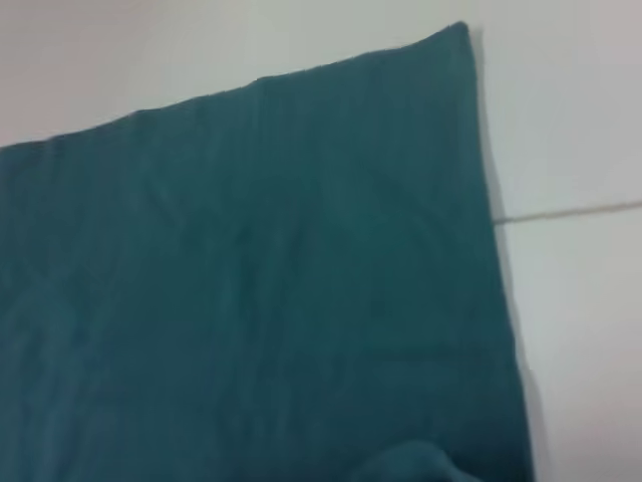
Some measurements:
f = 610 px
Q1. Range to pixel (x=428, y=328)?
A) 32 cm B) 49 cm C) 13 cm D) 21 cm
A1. A

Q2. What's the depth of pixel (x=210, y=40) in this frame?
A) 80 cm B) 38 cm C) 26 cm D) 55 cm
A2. D

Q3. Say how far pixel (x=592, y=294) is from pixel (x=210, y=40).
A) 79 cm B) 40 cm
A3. B

